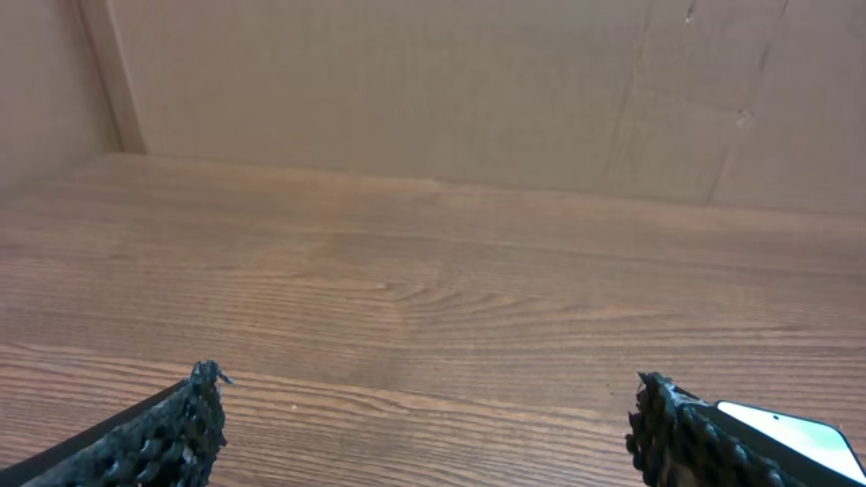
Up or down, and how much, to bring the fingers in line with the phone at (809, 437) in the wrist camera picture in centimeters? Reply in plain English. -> The TCP, moving up or down in the tool frame to center on the phone at (809, 437), needs to go 15.8 cm down.
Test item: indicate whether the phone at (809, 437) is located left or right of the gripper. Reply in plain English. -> In this image, the phone at (809, 437) sits on the gripper's right.
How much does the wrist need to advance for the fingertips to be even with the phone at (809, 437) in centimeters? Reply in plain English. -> The approach-axis offset between the TCP and the phone at (809, 437) is 12.3 cm.
